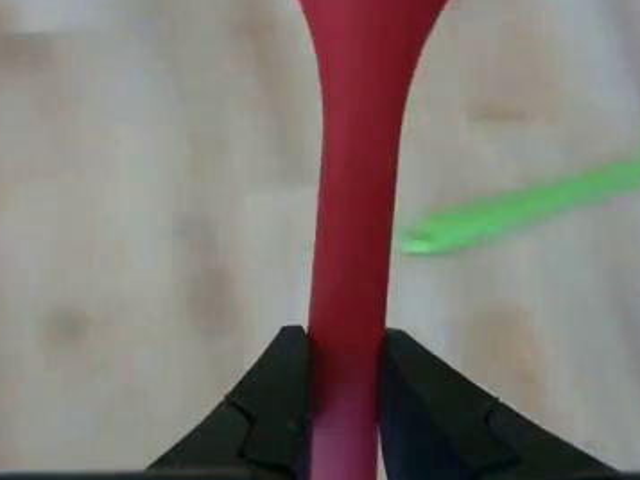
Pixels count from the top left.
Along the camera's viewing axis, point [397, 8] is 4 in out.
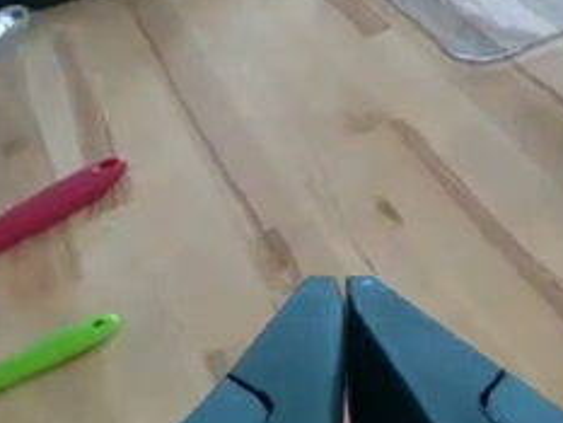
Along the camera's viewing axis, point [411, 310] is 4 in out.
